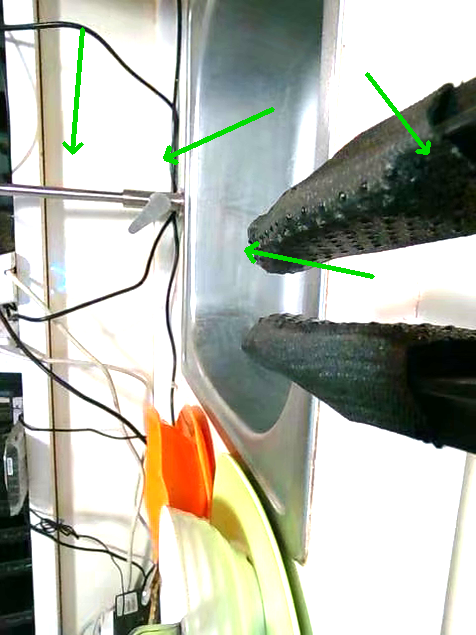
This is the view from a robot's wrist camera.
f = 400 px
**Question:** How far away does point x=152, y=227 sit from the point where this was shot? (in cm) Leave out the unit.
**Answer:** 66.8

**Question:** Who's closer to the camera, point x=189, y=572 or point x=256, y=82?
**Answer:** point x=189, y=572

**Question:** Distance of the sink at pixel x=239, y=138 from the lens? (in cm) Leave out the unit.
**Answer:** 56.8

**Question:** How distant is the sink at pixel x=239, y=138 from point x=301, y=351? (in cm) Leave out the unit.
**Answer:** 56.1

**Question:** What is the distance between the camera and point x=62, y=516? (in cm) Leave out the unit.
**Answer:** 70.2

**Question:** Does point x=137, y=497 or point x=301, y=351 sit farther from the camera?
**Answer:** point x=137, y=497

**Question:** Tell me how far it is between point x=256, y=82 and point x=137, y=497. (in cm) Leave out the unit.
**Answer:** 70.4

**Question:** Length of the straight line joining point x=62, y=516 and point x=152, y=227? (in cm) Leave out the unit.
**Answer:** 53.2

